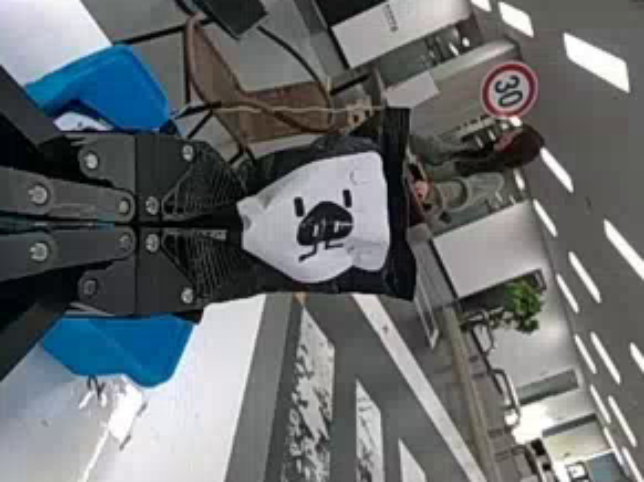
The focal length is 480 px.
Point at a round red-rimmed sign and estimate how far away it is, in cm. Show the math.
Position in the image: (512, 82)
Endpoints: (481, 90), (538, 90)
Size in the image = 538 - 481 = 57 px
Real size ~ 45.0 cm
Distance from the camera = focal length * real size / size in the image = 480 * 45.0 / 57 = 378.9 cm
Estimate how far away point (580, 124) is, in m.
5.265
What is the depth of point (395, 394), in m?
4.066
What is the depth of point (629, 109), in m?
4.007
